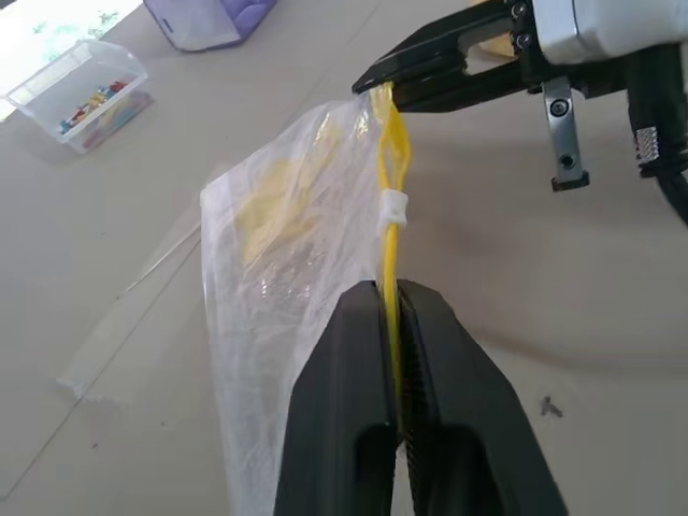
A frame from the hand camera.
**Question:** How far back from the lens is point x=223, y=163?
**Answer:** ~30.7 cm

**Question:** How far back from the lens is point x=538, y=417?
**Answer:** ~15.3 cm

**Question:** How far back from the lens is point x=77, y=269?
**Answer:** ~28.9 cm

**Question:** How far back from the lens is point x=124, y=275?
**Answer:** ~27.1 cm

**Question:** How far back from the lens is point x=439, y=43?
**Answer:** ~17.4 cm

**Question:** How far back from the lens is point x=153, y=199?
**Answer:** ~30.9 cm

